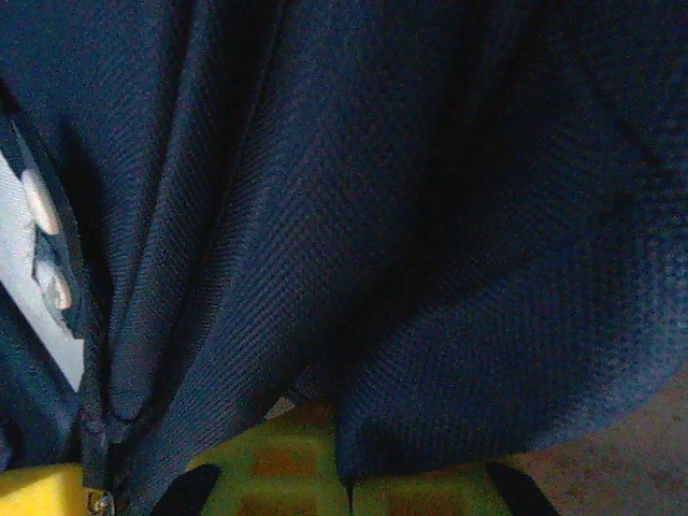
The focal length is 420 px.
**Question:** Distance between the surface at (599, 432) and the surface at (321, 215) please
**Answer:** 2.2 inches

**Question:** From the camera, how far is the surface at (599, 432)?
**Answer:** 2.7 inches

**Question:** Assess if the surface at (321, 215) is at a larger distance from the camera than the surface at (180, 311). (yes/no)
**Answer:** no

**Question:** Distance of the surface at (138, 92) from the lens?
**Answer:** 2.9 inches

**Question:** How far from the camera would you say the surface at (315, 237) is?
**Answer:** 2.6 inches

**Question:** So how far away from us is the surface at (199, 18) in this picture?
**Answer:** 2.6 inches

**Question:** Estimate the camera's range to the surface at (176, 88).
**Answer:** 2.8 inches

